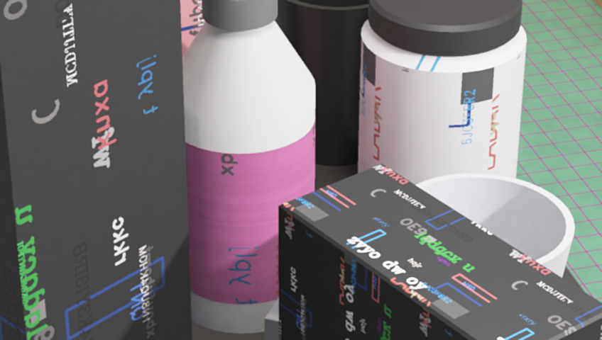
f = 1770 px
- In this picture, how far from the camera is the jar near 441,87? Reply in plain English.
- The distance from the camera to the jar near 441,87 is 765 mm.
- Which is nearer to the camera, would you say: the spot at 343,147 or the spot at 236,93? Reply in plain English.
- When the spot at 343,147 and the spot at 236,93 are compared by distance to the camera, the closer is the spot at 236,93.
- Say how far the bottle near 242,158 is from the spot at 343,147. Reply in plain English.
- The bottle near 242,158 and the spot at 343,147 sit about 162 mm from each other.
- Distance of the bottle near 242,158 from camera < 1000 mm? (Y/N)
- Y
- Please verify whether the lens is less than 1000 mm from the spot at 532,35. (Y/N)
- N
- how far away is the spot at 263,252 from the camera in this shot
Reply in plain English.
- Along the camera's viewing axis, the spot at 263,252 is 725 mm out.
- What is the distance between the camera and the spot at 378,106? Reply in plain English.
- The camera sees the spot at 378,106 at a depth of 787 mm.
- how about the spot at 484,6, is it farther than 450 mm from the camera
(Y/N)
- Y
